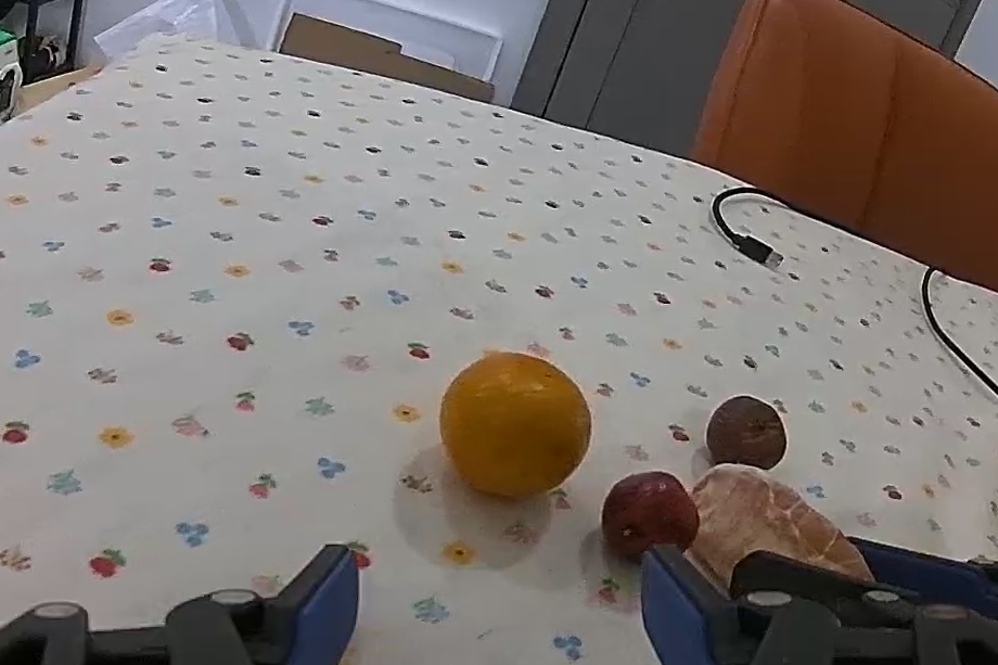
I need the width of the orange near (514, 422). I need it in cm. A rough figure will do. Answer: About 4 cm
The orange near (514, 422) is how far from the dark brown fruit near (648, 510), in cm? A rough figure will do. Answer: About 4 cm
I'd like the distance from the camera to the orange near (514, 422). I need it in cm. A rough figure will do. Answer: About 20 cm
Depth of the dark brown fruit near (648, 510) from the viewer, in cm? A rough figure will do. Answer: About 20 cm
